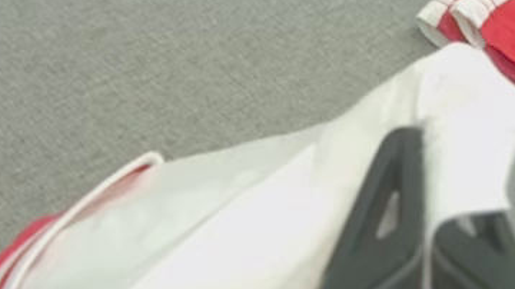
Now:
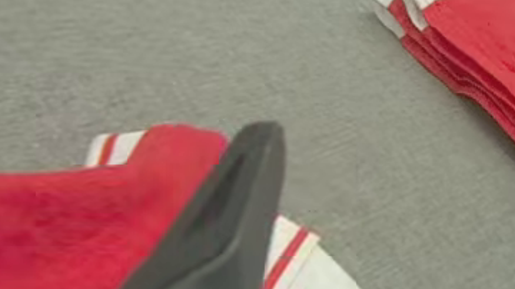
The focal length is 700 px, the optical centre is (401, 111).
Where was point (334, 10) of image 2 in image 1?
[374, 38]
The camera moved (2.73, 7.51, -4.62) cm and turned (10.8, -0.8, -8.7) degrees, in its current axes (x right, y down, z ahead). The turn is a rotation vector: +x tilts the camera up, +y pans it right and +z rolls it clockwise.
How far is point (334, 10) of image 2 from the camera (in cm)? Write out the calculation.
Same point in image 1: (374, 38)
Lens distortion: small
Without the rotation = (374, 38) rotated by (-10.8, 0.8, 8.7) degrees = (385, 167)
Shift in y = 167 - 10 = 157 px
Pixels from centre = 167 - 111 = 56 px
Depth = (focal length * move down - pixels from centre * move ahead) / shift = (700 * 7.51 - 56 * (-4.62)) / 157 = (5257 - (-258.72)) / 157 = 5515.72 / 157 = 35.1 cm
